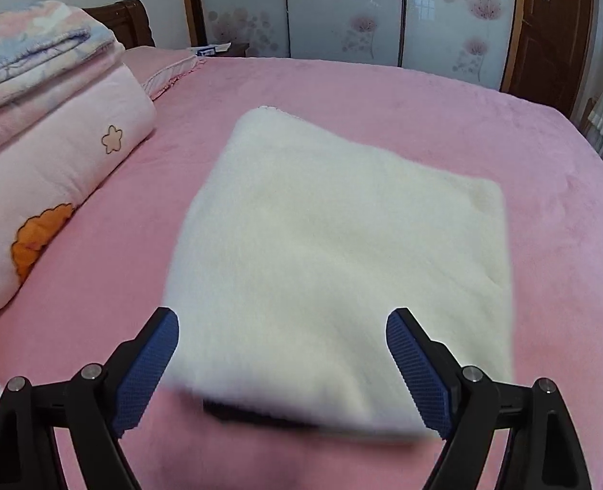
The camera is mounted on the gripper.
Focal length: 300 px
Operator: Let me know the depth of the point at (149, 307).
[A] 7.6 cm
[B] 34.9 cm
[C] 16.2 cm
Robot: [B] 34.9 cm
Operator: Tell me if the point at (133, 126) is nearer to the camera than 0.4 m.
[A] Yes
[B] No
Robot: [B] No
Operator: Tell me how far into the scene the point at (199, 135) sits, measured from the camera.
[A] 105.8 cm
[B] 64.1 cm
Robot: [B] 64.1 cm
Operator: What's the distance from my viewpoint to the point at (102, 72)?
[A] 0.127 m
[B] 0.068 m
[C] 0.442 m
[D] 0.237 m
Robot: [C] 0.442 m
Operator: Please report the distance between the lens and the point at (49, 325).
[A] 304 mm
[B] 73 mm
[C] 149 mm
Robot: [A] 304 mm
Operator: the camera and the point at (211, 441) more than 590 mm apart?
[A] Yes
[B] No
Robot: [B] No
